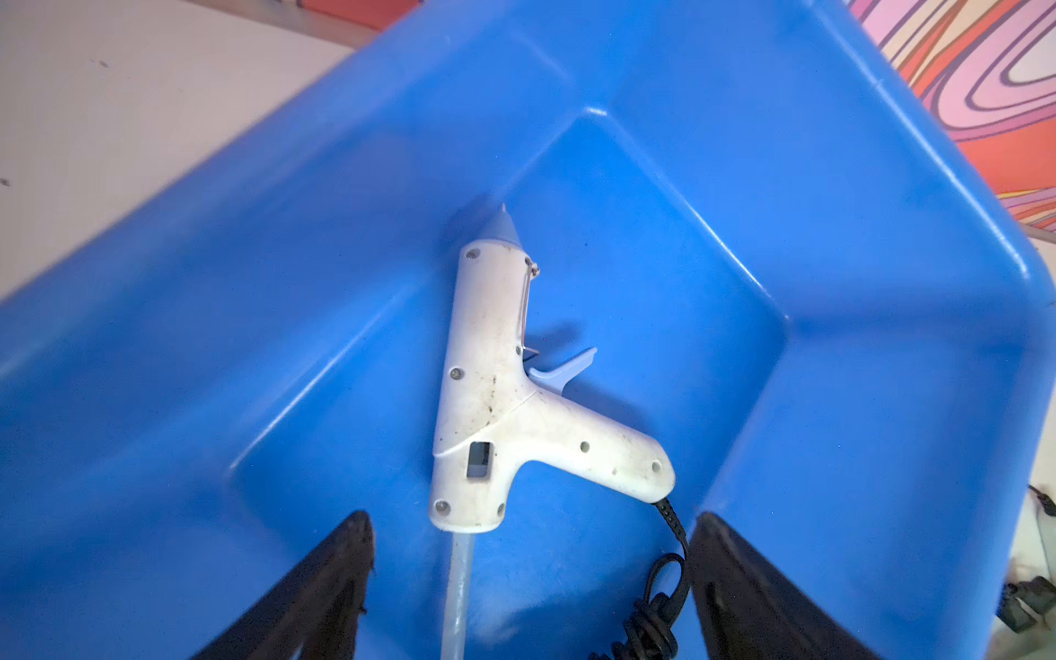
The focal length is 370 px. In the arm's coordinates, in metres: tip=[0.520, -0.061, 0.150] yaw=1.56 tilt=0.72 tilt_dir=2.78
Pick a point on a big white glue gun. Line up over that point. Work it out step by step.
Big white glue gun: at (507, 420)
Spot straight below the gripper: (477, 472)
Offset right in the picture ≈ 0.015 m
Offset up in the picture ≈ 0.023 m
Picture right, in the arm's axes = (cos(yaw), sin(yaw)) = (cos(1.56), sin(1.56)) = (0.011, 1.000)
Picture up, in the arm's axes = (-sin(yaw), cos(yaw)) = (-1.000, 0.011)
Move = offset right × picture right + offset up × picture up = 0.015 × (0.011, 1.000) + 0.023 × (-1.000, 0.011) = (-0.023, 0.015) m
Goal = tip + move = (0.520, -0.061) + (-0.023, 0.015) = (0.497, -0.046) m
Length of the move = √((-0.023)² + 0.015²) = 0.027 m
Lined up before the move (within 0.02 m)? 0.027 ≥ 0.02, so no
